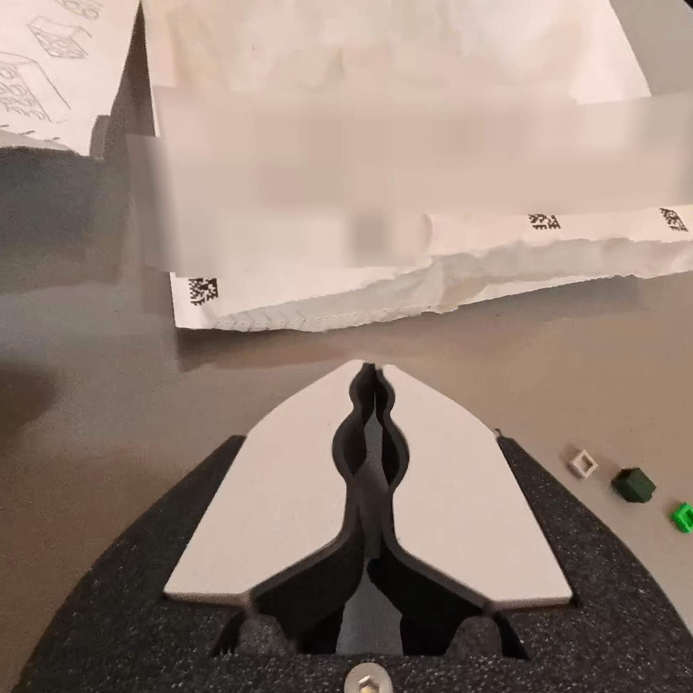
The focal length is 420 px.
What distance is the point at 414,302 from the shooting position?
0.153 m

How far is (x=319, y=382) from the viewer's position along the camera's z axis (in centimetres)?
11.3

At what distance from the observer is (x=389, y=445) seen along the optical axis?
99mm

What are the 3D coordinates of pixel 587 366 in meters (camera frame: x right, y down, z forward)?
(0.096, 0.009, 0.160)

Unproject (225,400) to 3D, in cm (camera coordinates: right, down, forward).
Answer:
(-4.0, 2.0, 14.2)

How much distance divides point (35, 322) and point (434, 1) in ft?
0.630

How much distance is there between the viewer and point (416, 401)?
10.4 cm

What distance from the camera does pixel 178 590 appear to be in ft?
0.200

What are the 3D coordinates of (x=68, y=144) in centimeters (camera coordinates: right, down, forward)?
(-7.9, -5.5, 13.5)

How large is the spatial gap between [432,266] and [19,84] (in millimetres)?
134

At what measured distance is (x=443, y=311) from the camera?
159 mm

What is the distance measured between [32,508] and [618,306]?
0.725 ft

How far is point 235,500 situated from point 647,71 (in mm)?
279

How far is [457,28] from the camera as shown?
0.618ft

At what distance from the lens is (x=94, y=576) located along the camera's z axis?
6.4 centimetres

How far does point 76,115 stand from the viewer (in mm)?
142
